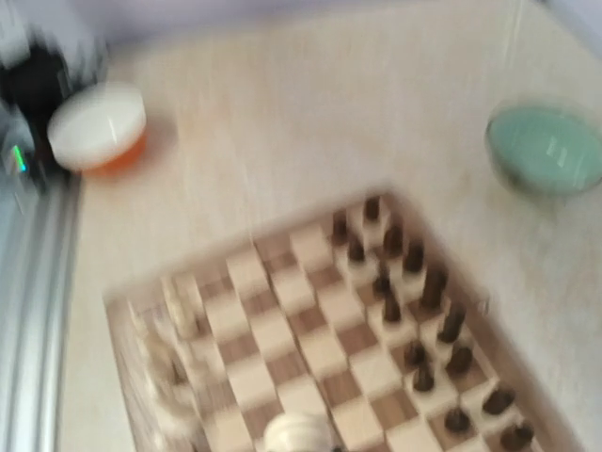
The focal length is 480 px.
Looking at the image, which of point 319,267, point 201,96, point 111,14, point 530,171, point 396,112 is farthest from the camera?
point 111,14

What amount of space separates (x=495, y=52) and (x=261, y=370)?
1.721 ft

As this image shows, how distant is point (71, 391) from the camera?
1.265 ft

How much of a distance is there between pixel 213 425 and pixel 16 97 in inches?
16.63

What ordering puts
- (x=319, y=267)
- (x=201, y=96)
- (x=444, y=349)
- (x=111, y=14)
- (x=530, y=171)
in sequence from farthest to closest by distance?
(x=111, y=14)
(x=201, y=96)
(x=530, y=171)
(x=319, y=267)
(x=444, y=349)

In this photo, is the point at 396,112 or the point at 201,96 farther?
the point at 201,96

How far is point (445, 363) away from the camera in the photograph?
341mm

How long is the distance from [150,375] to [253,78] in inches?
16.45

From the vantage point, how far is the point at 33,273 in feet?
1.536

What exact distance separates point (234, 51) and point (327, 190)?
0.314m

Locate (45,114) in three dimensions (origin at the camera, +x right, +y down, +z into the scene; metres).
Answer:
(-0.311, -0.139, 0.547)

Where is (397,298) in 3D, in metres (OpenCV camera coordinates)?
(0.081, 0.058, 0.379)

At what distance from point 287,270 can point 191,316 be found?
8.9 centimetres

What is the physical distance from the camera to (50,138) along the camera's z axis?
20.62 inches

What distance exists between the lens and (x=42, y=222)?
0.512 metres

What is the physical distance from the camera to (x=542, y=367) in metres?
0.353

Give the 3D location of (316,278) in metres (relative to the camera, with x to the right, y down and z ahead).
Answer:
(0.017, 0.043, 0.400)

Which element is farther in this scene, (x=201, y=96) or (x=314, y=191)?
(x=201, y=96)

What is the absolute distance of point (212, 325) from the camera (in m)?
0.384

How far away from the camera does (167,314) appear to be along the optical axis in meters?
0.396

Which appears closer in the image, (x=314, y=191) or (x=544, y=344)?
(x=544, y=344)

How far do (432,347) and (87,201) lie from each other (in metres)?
0.402

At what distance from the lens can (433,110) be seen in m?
0.548
